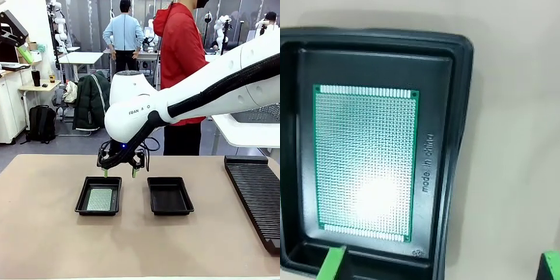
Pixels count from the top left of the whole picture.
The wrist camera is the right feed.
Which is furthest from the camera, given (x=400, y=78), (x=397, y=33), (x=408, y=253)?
(x=408, y=253)

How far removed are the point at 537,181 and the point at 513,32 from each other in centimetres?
10.8

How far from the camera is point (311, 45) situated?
0.771 feet

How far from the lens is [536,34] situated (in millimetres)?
217

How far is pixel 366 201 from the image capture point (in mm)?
265

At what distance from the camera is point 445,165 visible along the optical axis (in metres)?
0.219

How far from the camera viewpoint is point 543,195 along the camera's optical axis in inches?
9.48

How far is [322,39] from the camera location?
21.6 cm

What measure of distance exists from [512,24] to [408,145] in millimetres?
112

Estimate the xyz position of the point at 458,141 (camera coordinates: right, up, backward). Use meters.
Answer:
(0.024, -0.001, -0.214)

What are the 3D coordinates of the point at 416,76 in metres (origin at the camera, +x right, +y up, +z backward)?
(-0.003, 0.044, -0.235)

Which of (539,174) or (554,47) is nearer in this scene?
(554,47)

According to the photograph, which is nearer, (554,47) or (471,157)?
(554,47)

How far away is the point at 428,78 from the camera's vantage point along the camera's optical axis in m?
0.234

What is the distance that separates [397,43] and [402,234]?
146 mm

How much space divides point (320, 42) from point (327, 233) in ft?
0.506

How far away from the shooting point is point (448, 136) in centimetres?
21.6
